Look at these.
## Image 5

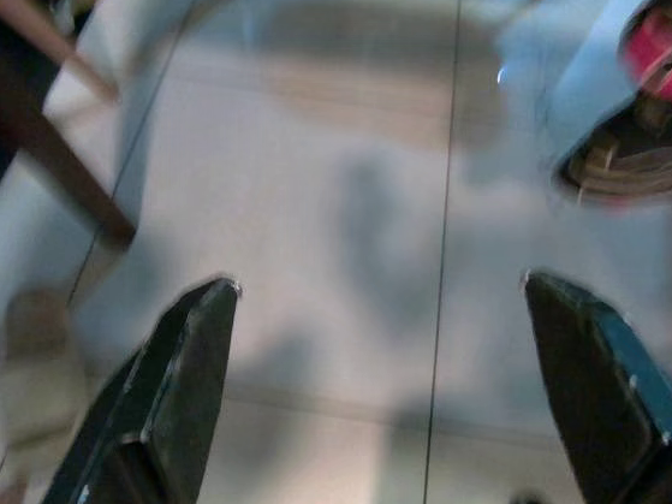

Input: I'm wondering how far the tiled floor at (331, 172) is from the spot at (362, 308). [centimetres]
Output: 24.1 centimeters
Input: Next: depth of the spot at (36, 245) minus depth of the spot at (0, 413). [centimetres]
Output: 11.8 centimeters
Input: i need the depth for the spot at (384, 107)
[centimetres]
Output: 88.8 centimeters
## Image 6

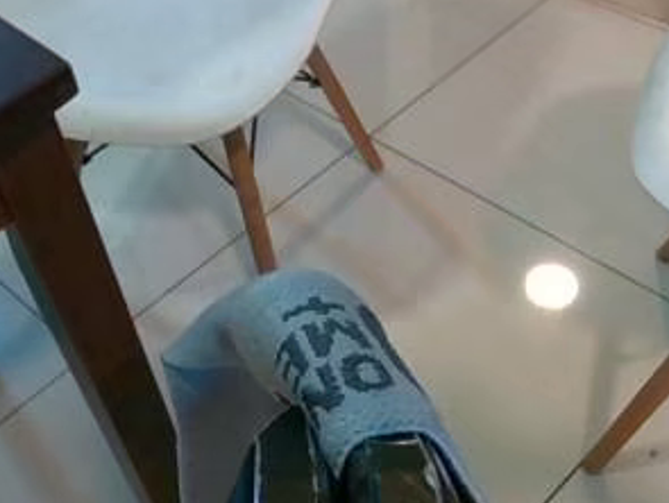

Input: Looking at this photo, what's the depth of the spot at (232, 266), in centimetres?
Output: 123.6 centimeters
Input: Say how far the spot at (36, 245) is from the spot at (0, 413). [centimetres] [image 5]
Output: 26.1 centimeters
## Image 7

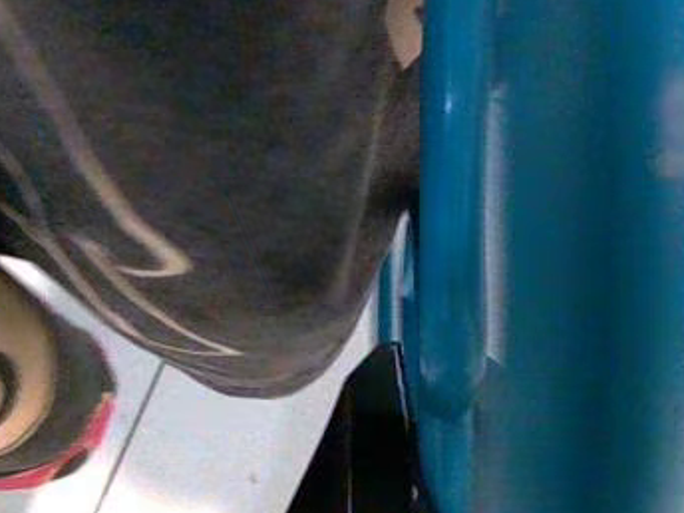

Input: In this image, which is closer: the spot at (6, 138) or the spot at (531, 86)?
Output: the spot at (531, 86)
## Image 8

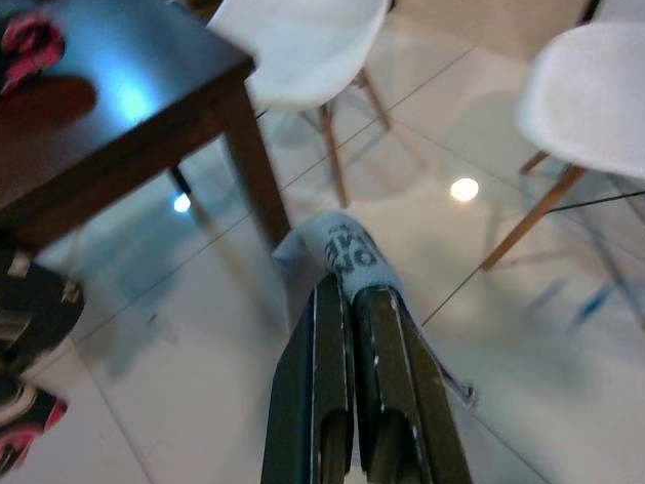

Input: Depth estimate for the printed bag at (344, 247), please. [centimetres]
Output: 10.0 centimeters
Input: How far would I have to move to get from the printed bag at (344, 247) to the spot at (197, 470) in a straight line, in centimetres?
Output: 90.3 centimeters
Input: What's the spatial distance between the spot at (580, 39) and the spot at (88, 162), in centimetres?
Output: 91.6 centimeters
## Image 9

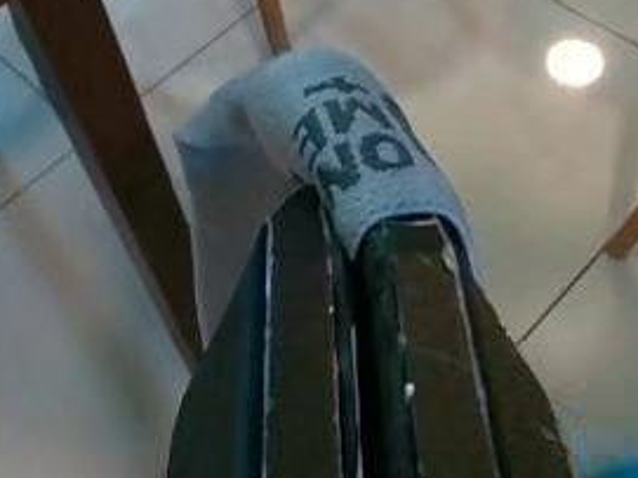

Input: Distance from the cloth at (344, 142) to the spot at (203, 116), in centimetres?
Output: 4.1 centimeters
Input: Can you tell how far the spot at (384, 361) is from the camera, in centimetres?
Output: 7.9 centimeters
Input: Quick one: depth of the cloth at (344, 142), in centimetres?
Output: 10.0 centimeters
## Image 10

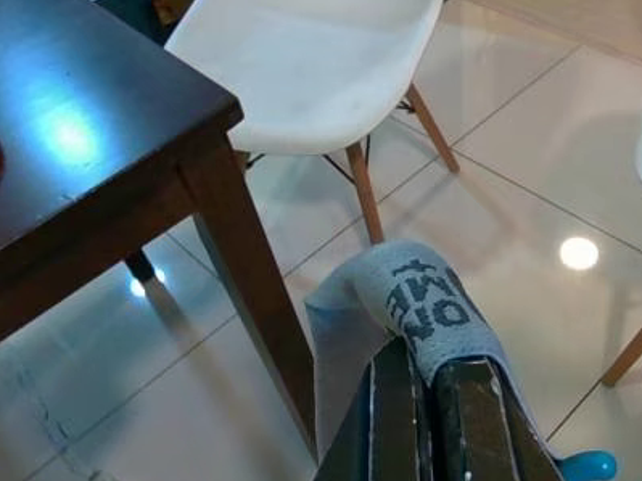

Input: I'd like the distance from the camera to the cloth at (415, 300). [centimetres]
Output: 9.8 centimeters
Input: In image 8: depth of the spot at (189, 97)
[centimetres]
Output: 38.3 centimeters
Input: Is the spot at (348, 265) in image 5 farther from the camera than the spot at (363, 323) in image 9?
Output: yes
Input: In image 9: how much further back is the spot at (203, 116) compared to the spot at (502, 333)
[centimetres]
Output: 5.4 centimeters
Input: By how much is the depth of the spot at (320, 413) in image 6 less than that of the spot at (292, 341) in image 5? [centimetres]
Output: 65.7 centimeters
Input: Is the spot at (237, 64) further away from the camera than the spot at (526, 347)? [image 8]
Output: no
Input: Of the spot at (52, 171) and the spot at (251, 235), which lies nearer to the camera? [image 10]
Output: the spot at (52, 171)
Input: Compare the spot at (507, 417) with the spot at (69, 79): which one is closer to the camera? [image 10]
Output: the spot at (507, 417)
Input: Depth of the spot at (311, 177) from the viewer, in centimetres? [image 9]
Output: 10.1 centimeters
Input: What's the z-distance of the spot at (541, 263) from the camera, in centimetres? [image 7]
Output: 5.0 centimeters
